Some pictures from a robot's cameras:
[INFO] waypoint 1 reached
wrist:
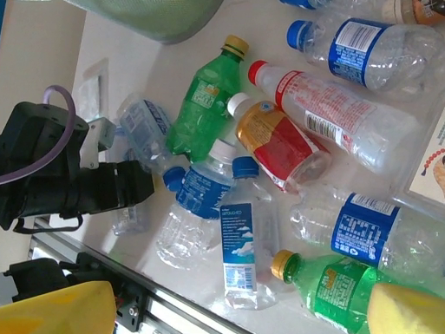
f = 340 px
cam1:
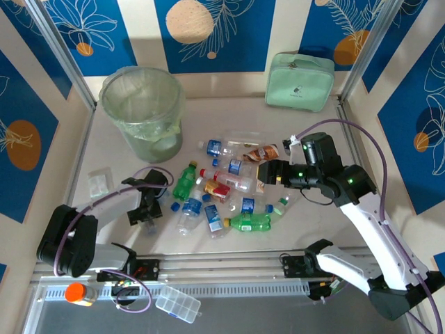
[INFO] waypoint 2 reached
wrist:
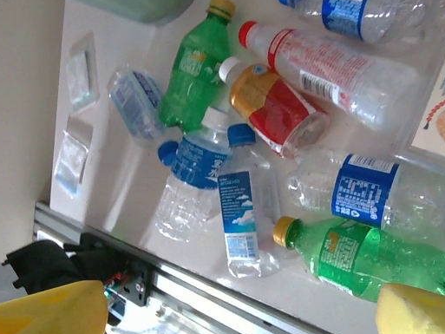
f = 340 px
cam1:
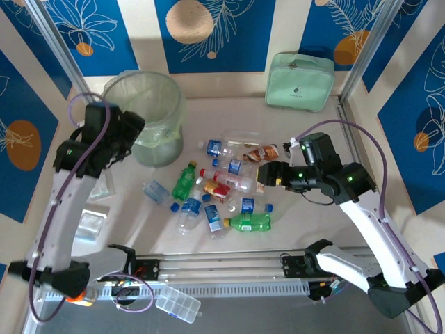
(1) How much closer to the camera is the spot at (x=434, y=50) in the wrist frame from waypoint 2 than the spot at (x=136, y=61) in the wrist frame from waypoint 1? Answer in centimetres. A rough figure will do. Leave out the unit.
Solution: 36
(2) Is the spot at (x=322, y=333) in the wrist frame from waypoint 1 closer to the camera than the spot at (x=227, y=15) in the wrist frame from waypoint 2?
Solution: Yes
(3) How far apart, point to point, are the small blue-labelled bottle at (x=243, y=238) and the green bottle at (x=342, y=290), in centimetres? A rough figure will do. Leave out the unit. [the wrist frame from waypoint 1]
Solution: 11
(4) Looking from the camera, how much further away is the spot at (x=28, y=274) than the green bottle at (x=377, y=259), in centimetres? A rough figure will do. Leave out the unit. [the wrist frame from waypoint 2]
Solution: 19
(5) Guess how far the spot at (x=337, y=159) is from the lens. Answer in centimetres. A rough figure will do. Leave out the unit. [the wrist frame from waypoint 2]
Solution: 28
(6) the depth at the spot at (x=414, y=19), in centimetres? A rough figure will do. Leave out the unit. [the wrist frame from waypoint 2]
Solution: 25
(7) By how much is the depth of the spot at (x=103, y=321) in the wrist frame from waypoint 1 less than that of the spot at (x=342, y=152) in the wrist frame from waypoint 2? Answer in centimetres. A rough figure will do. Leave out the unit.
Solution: 20
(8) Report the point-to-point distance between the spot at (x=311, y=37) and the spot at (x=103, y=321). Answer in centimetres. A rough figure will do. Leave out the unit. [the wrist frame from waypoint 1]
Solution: 33
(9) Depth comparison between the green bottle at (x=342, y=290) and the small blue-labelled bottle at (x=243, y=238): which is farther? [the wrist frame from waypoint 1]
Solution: small blue-labelled bottle
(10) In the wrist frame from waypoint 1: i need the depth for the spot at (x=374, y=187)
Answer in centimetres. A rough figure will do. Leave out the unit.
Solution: 32
